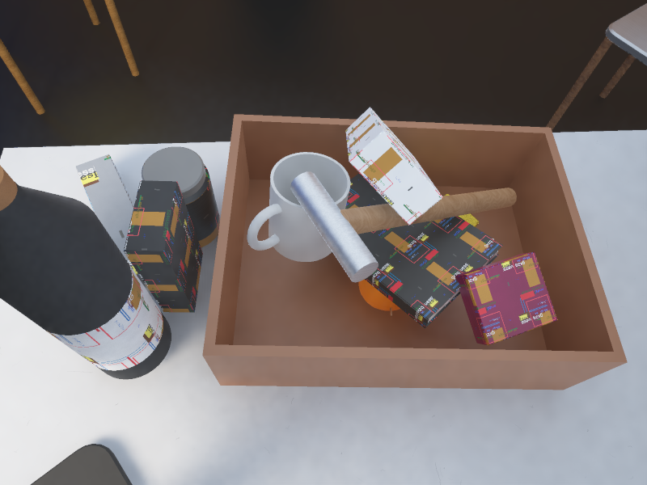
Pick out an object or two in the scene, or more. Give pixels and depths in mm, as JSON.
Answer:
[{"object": "hammer", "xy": [378, 218], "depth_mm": 432}, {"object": "mug", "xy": [293, 217], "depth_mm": 451}, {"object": "box", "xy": [165, 246], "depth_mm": 434}]

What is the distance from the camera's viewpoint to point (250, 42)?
2.005m

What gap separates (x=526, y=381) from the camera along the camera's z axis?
0.507 metres

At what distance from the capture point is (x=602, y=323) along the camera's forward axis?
0.462m

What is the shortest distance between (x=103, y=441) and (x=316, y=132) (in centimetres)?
42.5

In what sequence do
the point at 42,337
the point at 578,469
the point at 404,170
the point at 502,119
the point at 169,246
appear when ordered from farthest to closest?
1. the point at 502,119
2. the point at 42,337
3. the point at 578,469
4. the point at 169,246
5. the point at 404,170

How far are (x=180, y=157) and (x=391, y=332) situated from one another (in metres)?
0.322

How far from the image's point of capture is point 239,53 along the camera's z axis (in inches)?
77.38

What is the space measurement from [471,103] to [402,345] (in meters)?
1.591

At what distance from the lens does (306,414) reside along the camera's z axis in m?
0.515

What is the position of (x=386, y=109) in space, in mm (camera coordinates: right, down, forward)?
(251, -532, 1852)

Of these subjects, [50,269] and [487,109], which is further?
[487,109]

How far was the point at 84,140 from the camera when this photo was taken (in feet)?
5.532

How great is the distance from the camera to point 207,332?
431 mm

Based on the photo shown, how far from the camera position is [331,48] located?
2018mm

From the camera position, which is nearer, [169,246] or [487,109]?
[169,246]

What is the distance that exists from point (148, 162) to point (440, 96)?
1.627 meters

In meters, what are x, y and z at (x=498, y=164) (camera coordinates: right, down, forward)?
(0.241, -0.107, 0.637)
